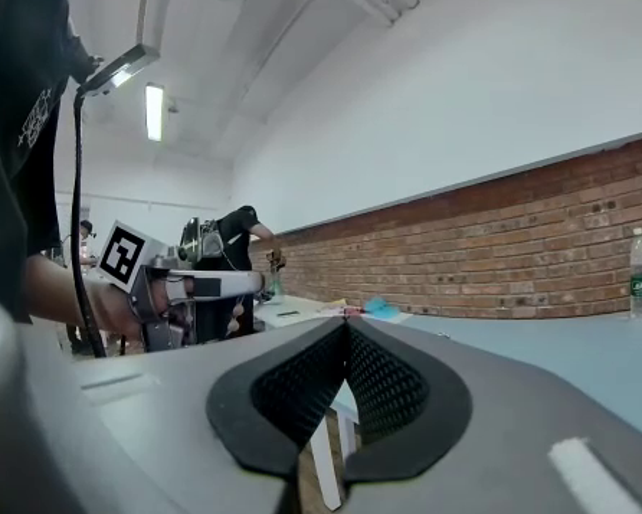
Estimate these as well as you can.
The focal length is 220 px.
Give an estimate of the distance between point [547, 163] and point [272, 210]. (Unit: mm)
My estimate is 2355 mm.
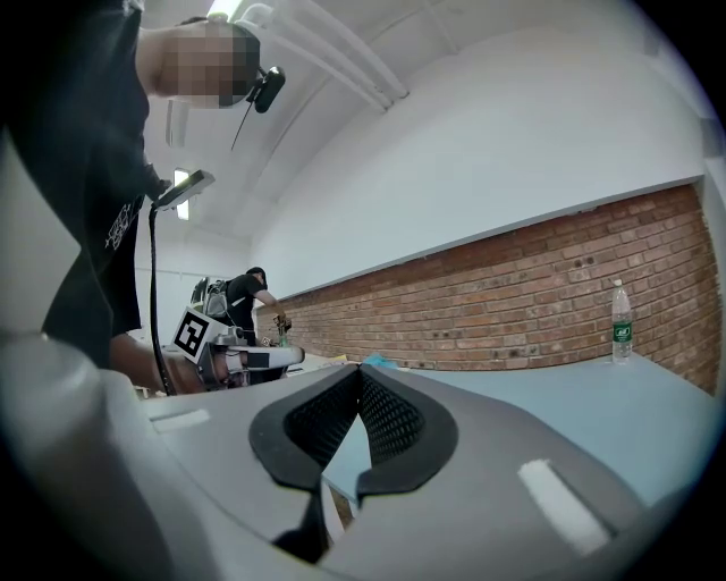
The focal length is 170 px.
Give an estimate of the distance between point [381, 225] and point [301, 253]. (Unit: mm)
My estimate is 1035 mm.
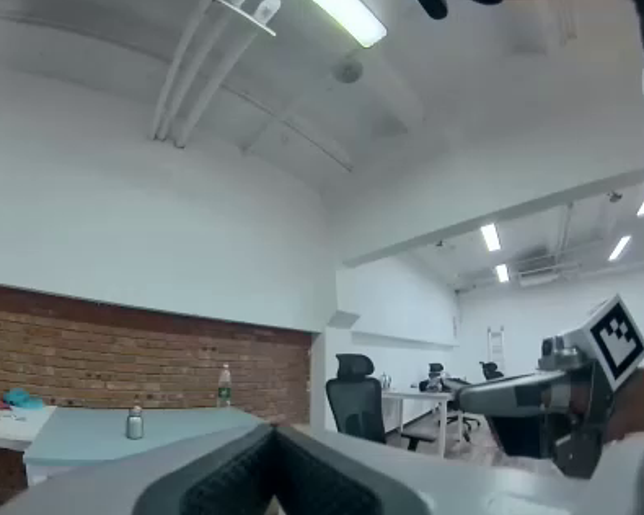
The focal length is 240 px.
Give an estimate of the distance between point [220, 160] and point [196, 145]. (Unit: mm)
My estimate is 239 mm.
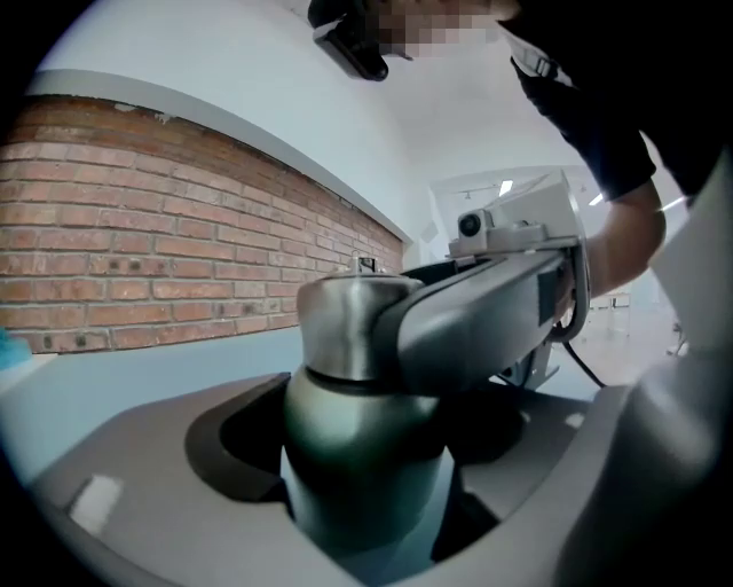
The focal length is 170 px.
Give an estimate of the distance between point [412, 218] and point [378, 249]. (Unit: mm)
My estimate is 688 mm.
